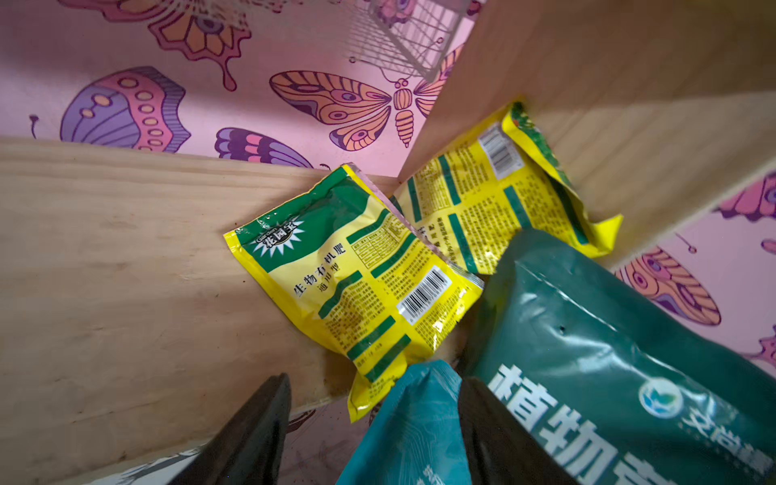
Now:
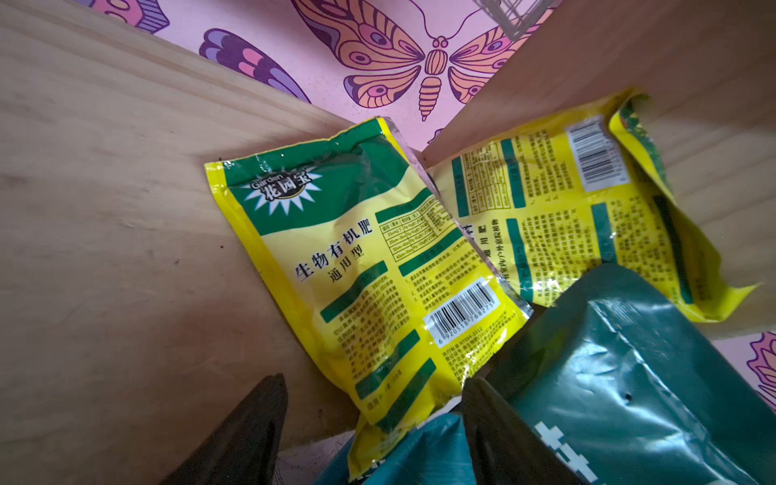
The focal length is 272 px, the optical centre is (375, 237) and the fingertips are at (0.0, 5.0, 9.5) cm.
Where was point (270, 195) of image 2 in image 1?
[269, 243]
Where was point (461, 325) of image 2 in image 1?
[425, 305]
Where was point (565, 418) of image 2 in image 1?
[519, 357]
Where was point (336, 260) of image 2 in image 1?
[322, 277]
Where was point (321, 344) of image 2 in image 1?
[319, 333]
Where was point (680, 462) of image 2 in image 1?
[615, 371]
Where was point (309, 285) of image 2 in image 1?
[305, 298]
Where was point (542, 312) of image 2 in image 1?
[488, 280]
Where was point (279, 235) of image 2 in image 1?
[279, 269]
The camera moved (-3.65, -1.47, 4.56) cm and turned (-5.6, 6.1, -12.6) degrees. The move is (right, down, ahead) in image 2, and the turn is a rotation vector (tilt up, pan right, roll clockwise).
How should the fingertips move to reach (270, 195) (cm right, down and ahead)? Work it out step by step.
In image 1: (269, 243)
Lens distortion: small
With the camera's turn undone = (269, 243) rotated by (5.6, -6.1, 12.6) degrees = (238, 188)
Disparity in x = 238 - 270 = -32 px
Pixels from centre = 238 - 375 = -137 px
Depth = (focal length * move right - pixels from centre * move ahead) / disparity = (272 * (-3.65) - (-137) * 4.56) / (-32) = (-992.8 - (-624.72)) / (-32) = -368.08 / (-32) = 11.5 cm
Right of the camera = (x - centre x) * depth / focal length = (270 - 375) * 11.5 / 272 = -4.4 cm
Down from the camera = (y - centre y) * depth / focal length = (195 - 237) * 11.5 / 272 = -1.8 cm
Offset = (right, down, depth) - fingertips = (-4.4, -1.8, 11.5) - (0.0, 5.0, 9.5) = (-4.4, -6.8, 2.0) cm
Would closing now pinch that exact spot? no
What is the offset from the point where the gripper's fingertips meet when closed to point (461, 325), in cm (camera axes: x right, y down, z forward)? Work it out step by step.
In image 1: (425, 305)
Lens distortion: small
With the camera's turn undone = (425, 305) rotated by (5.6, -6.1, 12.6) degrees = (382, 283)
Disparity in x = 382 - 461 = -79 px
Pixels from centre = 382 - 375 = 7 px
Depth = (focal length * move right - pixels from centre * move ahead) / disparity = (272 * (-3.65) - 7 * 4.56) / (-79) = (-992.8 - 31.92) / (-79) = -1024.72 / (-79) = 13.0 cm
Right of the camera ~ 4.1 cm
Down from the camera ~ 3.9 cm
Offset = (right, down, depth) - fingertips = (4.1, 3.9, 13.0) - (0.0, 5.0, 9.5) = (4.1, -1.1, 3.5) cm
Would closing now pinch that exact spot? no
